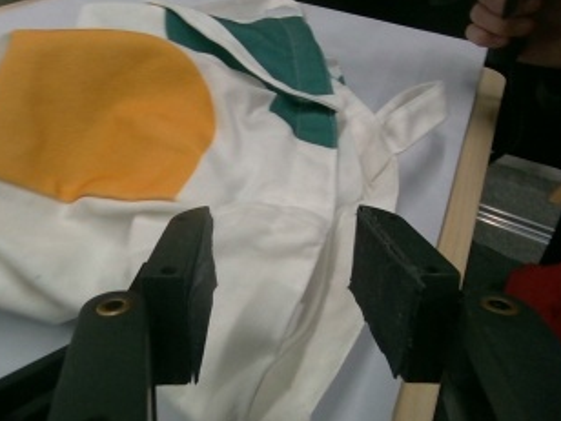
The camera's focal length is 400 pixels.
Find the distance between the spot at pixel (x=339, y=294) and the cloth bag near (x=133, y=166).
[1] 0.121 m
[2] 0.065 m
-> 1
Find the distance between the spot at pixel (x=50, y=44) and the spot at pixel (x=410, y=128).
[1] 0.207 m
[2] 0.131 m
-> 1
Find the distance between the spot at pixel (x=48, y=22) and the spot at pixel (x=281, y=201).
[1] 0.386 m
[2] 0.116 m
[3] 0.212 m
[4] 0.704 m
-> 1
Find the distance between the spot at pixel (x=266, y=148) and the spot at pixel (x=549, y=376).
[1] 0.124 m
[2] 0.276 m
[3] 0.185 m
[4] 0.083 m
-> 3
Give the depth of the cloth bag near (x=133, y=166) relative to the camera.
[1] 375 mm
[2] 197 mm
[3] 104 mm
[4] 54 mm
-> 2
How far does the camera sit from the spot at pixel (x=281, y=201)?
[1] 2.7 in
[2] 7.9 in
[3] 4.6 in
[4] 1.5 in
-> 2
